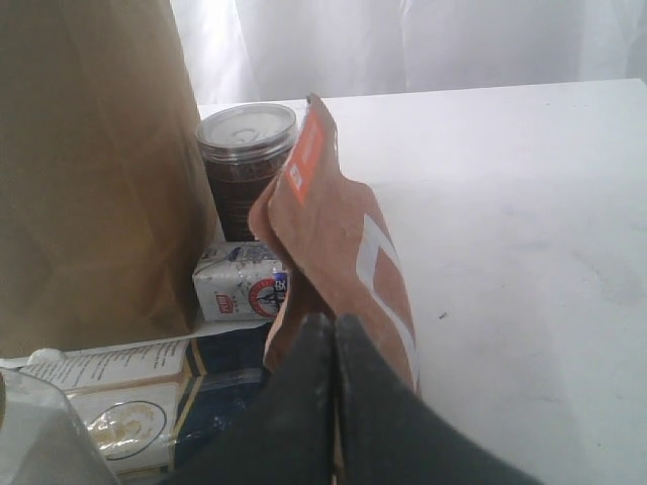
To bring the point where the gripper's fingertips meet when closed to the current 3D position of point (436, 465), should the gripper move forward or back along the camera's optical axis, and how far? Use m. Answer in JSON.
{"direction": "back", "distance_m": 0.060}

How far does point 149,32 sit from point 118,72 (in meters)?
0.05

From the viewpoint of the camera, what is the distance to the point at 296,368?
0.298ft

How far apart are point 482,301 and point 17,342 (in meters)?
0.33

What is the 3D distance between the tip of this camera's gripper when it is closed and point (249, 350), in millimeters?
196

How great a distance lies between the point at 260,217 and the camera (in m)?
0.15

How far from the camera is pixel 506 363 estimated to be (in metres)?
0.31

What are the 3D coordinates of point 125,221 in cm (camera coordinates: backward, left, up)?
(-30.4, 11.9, 0.0)

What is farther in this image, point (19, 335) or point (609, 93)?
point (609, 93)

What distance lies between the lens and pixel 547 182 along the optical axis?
0.47 meters

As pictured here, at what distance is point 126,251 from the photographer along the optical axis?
31.6 cm

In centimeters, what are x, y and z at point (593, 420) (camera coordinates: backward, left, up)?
(-27.2, -14.7, -10.8)

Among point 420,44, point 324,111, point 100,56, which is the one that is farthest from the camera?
point 420,44

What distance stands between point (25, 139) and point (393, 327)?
8.46 inches

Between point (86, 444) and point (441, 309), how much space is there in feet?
0.78

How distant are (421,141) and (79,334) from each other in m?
0.40

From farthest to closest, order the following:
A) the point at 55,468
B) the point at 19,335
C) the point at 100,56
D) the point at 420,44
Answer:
the point at 420,44 > the point at 19,335 > the point at 100,56 > the point at 55,468

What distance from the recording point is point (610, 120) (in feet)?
1.82

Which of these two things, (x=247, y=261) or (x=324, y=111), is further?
(x=247, y=261)

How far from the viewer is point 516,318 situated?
0.34 metres

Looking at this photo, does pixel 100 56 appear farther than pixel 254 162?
No

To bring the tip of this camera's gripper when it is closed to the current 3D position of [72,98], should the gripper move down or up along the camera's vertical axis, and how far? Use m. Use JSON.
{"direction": "up", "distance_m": 0.097}

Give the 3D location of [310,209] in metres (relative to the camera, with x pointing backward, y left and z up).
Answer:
(-0.187, 0.004, 0.004)

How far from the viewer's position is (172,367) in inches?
11.79

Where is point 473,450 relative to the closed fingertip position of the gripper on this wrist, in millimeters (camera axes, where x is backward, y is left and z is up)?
(55, -18, 4)

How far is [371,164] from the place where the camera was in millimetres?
544

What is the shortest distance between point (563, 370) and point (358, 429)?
275mm
